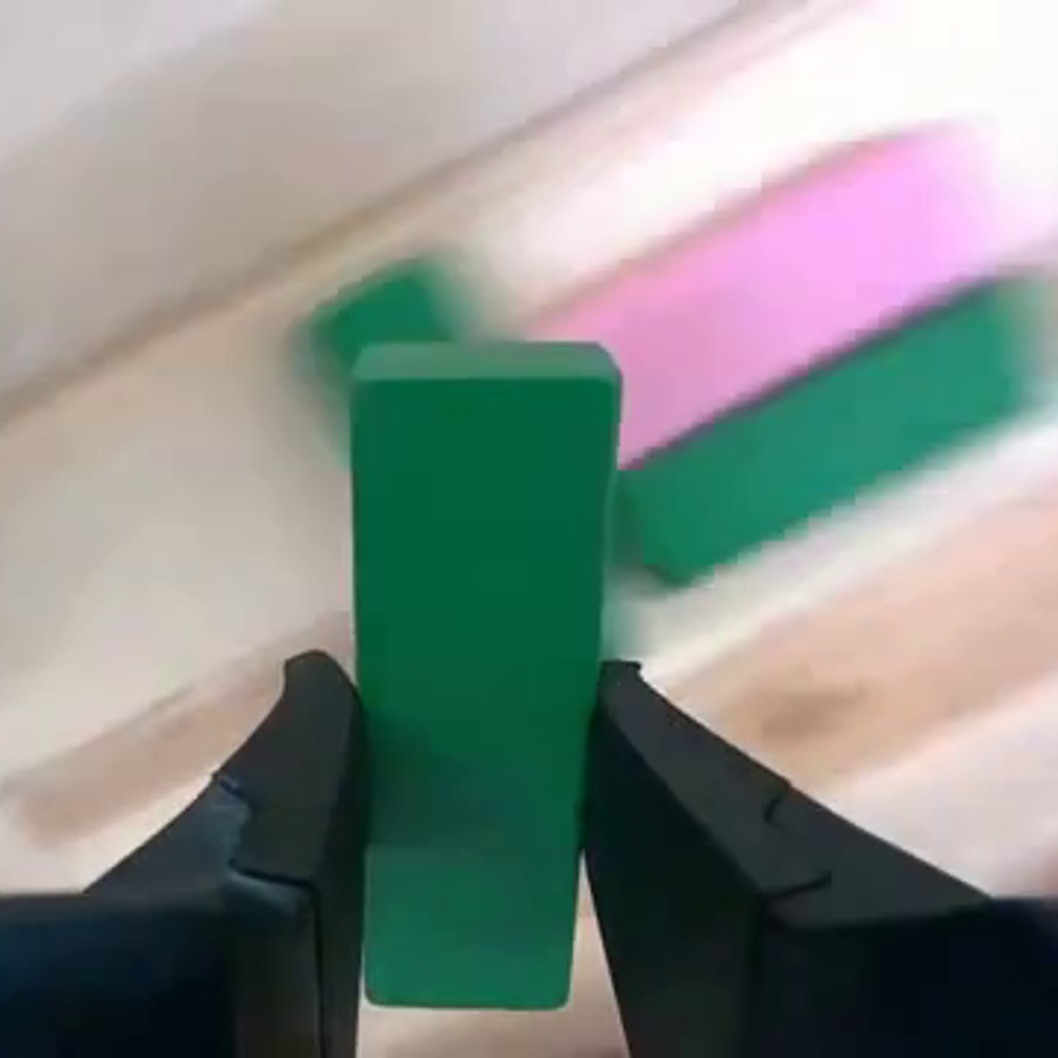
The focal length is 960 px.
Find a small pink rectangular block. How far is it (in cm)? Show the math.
Position in the image: (865, 239)
Opposite edges: (734, 209), (815, 362)
Span in pixels = sqrt((815 - 734)^2 + (362 - 209)^2) = 173 px
Physical span: about 2.7 cm
Distance from the camera = focal length * physical span / span in pixels = 960 * 2.7 / 173 = 15.0 cm
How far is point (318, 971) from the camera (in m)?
0.062
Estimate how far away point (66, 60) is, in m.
0.132
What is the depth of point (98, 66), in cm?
13.3
